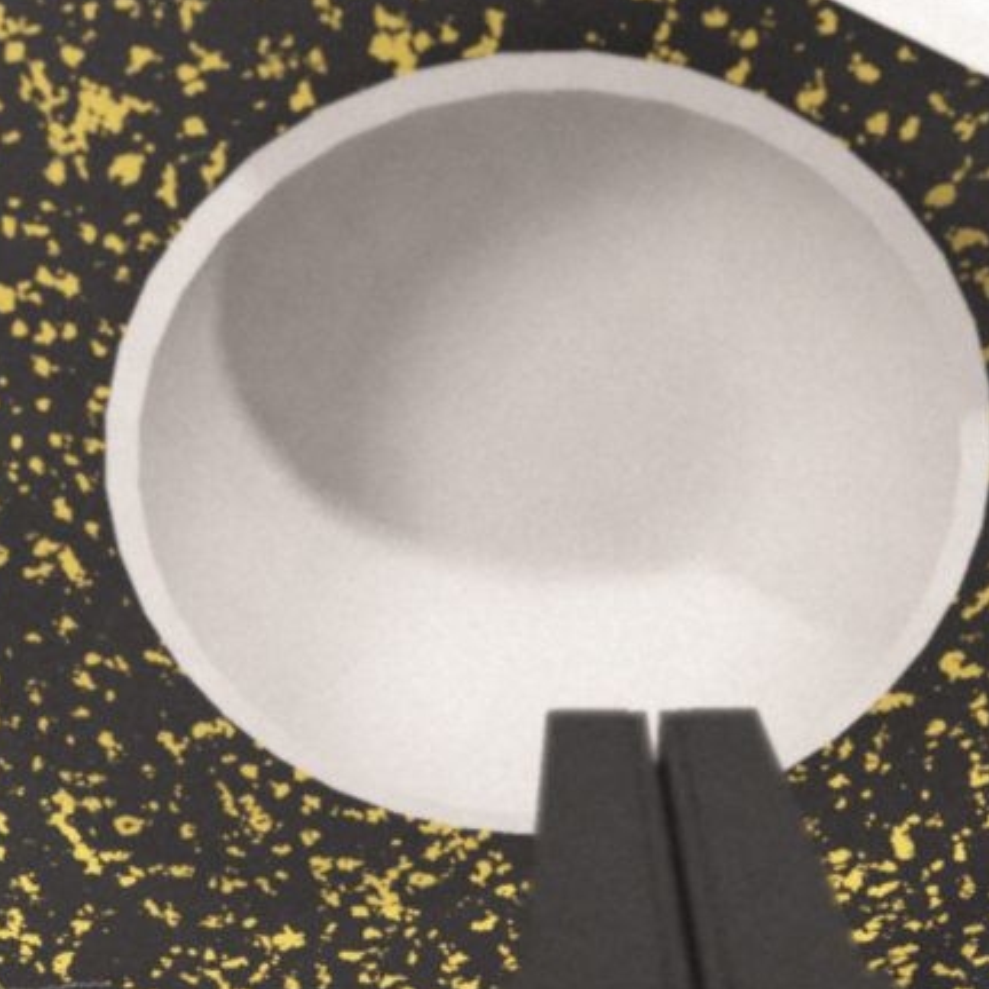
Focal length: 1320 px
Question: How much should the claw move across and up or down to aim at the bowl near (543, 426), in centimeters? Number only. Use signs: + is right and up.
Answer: [-0.6, +0.3]

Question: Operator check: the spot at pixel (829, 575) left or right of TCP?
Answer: right

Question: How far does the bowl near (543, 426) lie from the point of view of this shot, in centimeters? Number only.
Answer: 14.8

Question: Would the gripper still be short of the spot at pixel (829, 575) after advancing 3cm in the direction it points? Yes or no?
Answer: yes

